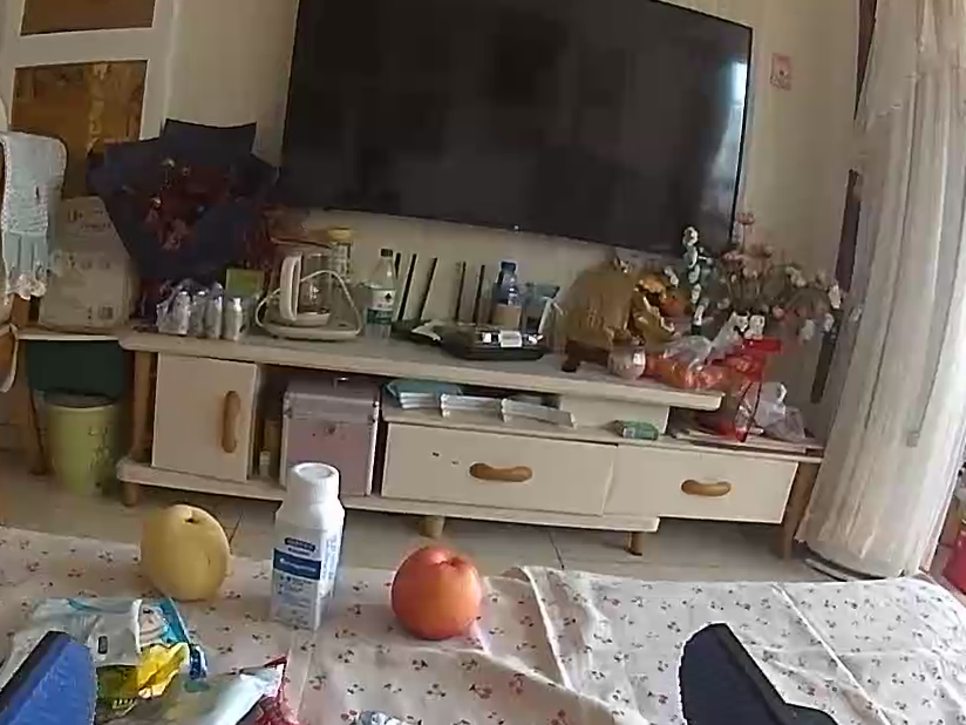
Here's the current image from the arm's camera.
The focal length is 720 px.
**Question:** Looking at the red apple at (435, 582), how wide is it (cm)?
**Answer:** about 7.7 cm

